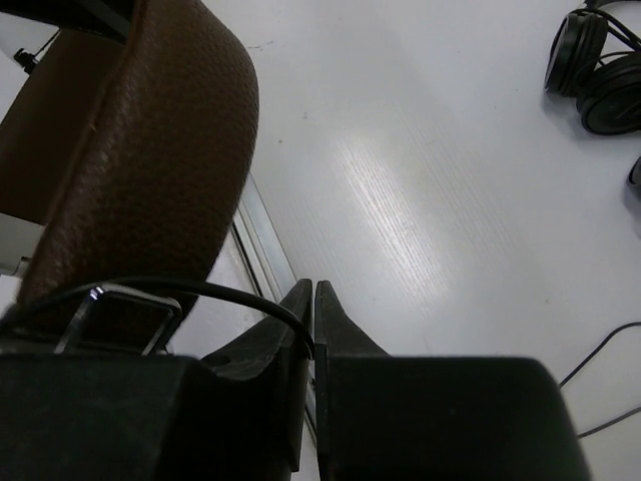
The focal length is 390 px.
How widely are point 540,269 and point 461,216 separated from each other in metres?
0.083

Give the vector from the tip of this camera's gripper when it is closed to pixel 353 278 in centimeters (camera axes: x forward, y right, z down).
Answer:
(23.3, 2.9, 2.0)

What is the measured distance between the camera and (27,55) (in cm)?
32.3

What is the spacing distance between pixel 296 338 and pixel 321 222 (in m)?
0.316

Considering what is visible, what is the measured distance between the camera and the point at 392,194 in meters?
0.394

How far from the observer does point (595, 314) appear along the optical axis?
328 mm

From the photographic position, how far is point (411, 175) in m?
0.395

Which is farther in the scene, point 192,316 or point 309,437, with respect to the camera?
point 192,316

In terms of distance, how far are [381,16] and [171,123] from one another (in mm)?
453

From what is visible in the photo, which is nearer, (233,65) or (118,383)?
(118,383)

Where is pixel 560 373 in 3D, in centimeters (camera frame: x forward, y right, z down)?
(32.3, 19.1, 11.2)

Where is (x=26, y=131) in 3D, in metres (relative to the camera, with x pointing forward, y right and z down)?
(0.161, -0.125, -0.044)

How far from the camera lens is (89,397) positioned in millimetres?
31

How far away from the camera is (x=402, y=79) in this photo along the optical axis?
16.77 inches

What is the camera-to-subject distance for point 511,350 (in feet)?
1.100

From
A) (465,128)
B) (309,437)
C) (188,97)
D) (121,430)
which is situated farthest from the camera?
(465,128)

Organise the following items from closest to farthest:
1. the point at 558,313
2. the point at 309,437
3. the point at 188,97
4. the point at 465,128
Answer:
the point at 309,437 < the point at 188,97 < the point at 558,313 < the point at 465,128

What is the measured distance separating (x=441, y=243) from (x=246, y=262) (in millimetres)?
197

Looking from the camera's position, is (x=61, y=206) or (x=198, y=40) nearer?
(x=61, y=206)

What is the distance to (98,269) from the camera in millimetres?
69

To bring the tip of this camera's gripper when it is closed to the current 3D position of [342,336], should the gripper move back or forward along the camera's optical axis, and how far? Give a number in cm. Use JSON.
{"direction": "back", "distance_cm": 6.0}

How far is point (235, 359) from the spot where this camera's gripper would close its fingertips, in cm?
7.6

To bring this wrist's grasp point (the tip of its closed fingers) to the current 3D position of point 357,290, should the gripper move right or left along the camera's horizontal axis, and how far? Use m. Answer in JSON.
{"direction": "right", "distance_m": 0.032}

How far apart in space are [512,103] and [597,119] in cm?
7.9

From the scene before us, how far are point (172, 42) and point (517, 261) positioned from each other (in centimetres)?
34.5

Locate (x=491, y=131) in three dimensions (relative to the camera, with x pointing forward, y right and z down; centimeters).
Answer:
(38.9, 16.1, -10.5)

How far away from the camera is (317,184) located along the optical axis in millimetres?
415
